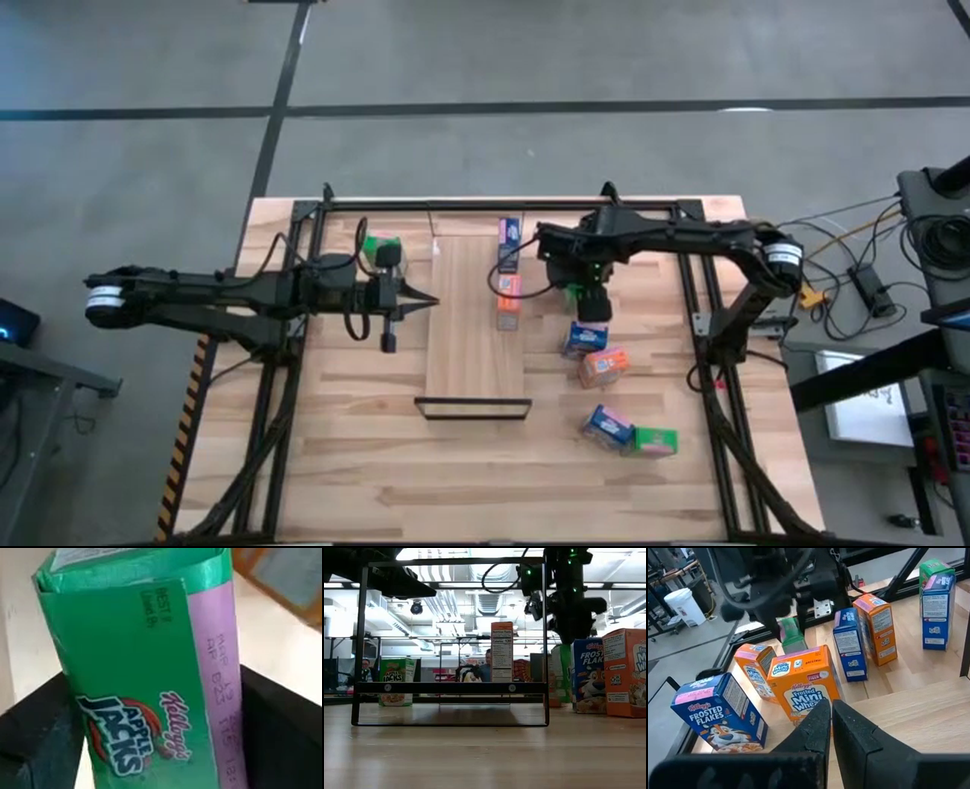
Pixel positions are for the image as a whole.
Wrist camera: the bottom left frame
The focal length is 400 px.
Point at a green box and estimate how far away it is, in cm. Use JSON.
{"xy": [149, 681], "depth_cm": 8.5}
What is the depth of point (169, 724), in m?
0.088
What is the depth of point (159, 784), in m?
0.093
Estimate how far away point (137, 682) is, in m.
0.085
